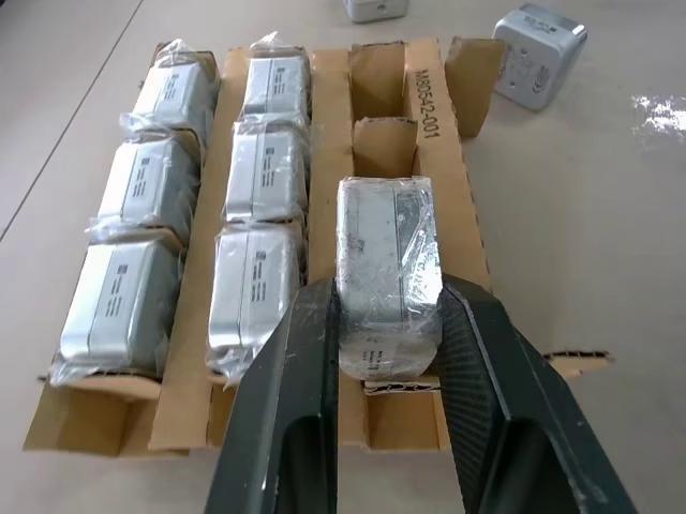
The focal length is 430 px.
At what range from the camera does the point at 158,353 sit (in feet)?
0.432

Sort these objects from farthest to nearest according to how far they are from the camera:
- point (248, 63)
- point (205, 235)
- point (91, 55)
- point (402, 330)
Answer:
point (91, 55), point (248, 63), point (205, 235), point (402, 330)

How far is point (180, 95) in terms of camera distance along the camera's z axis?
0.173 meters

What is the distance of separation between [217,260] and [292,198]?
3.3 cm

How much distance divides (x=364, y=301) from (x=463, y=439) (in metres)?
0.032

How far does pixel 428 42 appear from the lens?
20.1 cm

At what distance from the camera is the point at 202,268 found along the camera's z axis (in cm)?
14.7

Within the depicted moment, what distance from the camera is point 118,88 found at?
243mm

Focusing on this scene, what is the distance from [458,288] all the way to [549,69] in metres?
0.172

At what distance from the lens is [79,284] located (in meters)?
0.132

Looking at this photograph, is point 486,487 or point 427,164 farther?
point 427,164

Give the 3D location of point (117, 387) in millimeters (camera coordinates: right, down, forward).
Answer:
(-71, 40, 132)

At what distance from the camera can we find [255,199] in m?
0.143

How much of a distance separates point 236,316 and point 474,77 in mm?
156

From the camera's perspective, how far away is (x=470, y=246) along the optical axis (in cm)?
14.1

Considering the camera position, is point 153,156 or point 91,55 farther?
point 91,55

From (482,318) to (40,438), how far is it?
130 millimetres

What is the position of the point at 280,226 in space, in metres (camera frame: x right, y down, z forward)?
(-0.021, -0.011, 0.139)

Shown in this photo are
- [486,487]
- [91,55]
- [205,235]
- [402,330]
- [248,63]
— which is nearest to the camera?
[486,487]

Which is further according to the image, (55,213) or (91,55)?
(91,55)

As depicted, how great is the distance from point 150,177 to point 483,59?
0.151 metres

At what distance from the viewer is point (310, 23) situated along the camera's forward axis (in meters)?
0.274

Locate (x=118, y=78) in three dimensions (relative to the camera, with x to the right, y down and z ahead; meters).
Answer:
(-0.133, -0.109, 0.247)
